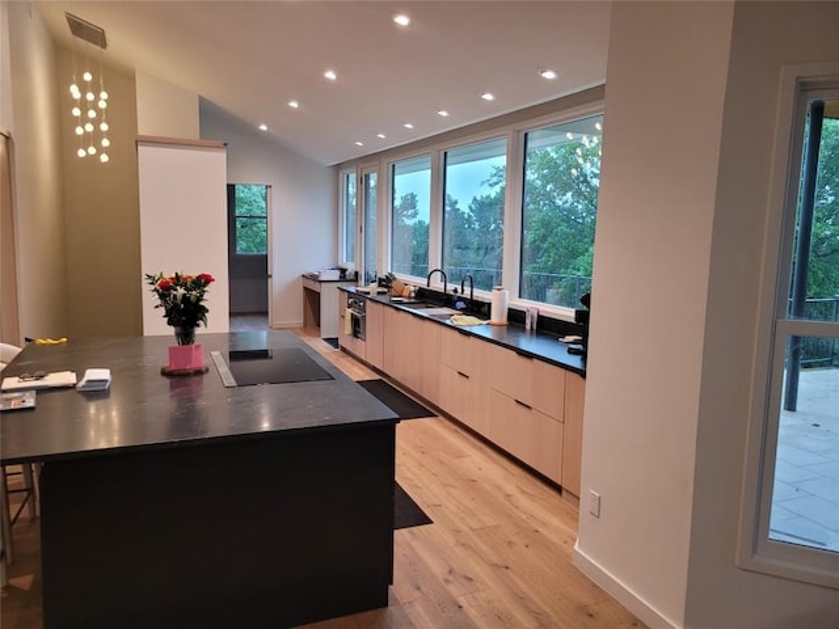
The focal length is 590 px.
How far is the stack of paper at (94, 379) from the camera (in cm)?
253.4
